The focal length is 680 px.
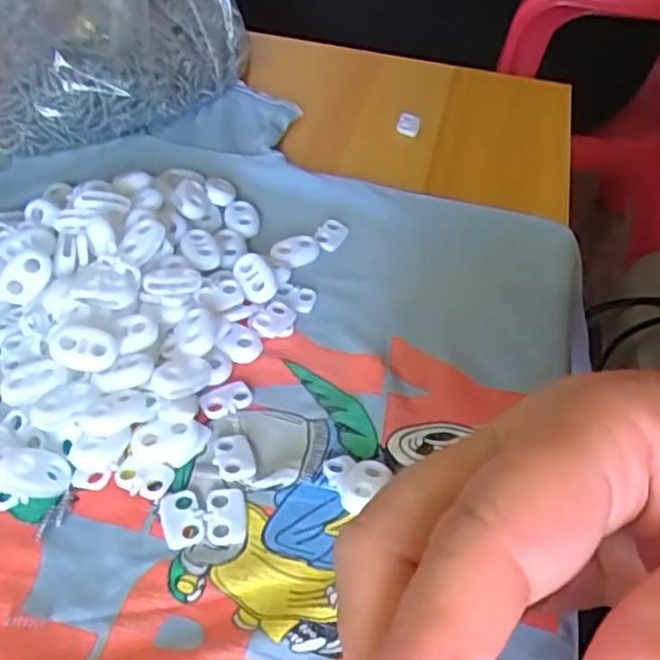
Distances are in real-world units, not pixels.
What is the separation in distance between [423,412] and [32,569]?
0.450 feet

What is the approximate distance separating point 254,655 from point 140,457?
74 mm

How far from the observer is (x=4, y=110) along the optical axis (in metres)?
0.33

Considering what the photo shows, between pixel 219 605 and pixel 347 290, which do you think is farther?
pixel 347 290

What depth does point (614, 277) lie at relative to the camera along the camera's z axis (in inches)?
43.60

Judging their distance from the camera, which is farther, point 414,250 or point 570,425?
point 414,250

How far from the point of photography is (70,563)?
0.667 feet

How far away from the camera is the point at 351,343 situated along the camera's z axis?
26.8 centimetres

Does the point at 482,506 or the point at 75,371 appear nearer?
the point at 482,506

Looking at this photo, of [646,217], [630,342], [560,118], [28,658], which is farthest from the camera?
[646,217]

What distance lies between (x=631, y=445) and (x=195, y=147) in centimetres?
29.1

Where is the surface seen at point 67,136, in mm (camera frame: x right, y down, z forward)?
(-133, -98, 343)

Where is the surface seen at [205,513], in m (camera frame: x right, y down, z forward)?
(-0.039, 0.058, 0.214)

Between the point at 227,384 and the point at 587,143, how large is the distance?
71.4 centimetres

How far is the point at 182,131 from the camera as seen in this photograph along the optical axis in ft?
1.20

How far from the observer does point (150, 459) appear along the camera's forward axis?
0.22 meters

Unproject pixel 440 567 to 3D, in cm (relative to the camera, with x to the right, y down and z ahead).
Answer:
(1.7, 3.7, 10.6)

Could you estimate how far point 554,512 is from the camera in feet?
0.36

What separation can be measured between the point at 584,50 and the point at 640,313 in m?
0.30

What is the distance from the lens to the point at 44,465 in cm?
21.6

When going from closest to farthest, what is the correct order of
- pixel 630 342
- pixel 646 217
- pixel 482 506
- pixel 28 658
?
pixel 482 506 < pixel 28 658 < pixel 630 342 < pixel 646 217

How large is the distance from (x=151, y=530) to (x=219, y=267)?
117 mm

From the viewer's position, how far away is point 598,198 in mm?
1189
